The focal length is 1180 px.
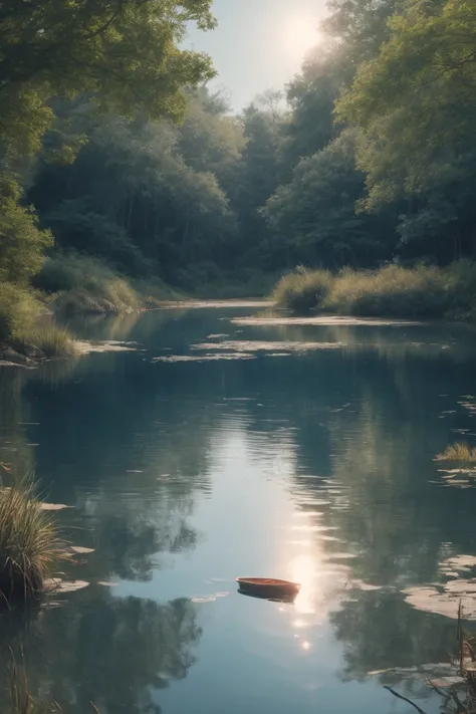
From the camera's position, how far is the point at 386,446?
16.9 metres

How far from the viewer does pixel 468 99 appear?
2908 centimetres

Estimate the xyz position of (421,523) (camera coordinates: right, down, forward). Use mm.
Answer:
(1834, 1669, 11797)

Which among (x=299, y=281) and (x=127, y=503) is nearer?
(x=127, y=503)

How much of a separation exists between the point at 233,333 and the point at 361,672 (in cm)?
3296

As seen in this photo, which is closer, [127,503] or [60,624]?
[60,624]

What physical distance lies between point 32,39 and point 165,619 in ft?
38.1

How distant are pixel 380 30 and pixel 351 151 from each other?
6.89 meters

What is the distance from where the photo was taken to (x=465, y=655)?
7.55 metres

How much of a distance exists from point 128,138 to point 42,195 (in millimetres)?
6465

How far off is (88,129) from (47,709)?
218 feet

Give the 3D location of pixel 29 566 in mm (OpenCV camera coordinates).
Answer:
(-1587, 1599, 8977)

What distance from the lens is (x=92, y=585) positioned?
9531 mm

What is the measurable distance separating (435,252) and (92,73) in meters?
46.6

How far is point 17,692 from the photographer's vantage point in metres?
6.46

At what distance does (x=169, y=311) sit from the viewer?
193 ft

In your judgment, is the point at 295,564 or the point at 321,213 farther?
the point at 321,213

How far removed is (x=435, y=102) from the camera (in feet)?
93.7

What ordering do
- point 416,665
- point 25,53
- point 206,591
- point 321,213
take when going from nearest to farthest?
point 416,665, point 206,591, point 25,53, point 321,213

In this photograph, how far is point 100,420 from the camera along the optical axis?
1970cm

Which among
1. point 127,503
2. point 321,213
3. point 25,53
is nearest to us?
point 127,503

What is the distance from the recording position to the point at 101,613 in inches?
349

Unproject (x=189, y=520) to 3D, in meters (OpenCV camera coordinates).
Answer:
(-0.50, 1.68, 12.08)
